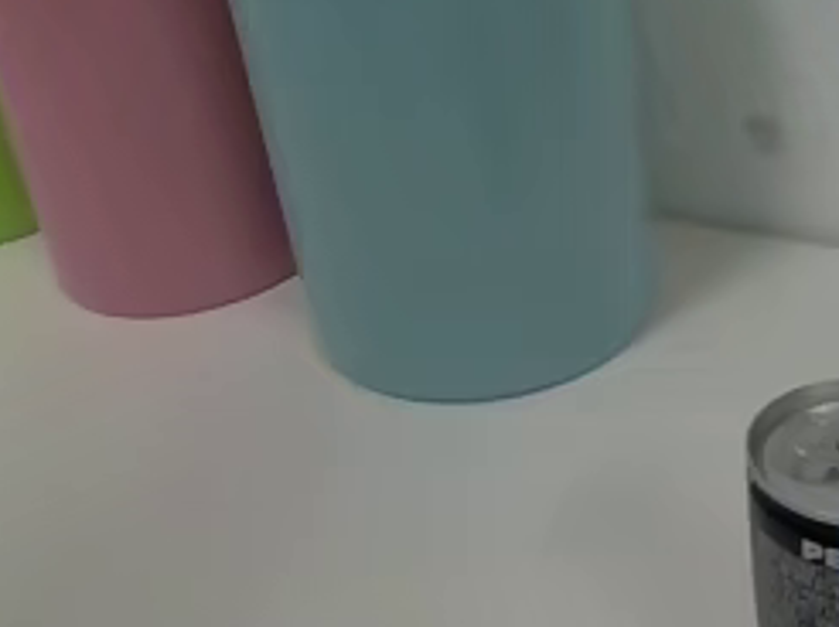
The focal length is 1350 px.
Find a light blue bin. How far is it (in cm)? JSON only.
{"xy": [434, 22], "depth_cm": 45.3}
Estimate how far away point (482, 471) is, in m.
0.486
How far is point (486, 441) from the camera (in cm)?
50.0
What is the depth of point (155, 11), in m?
0.561
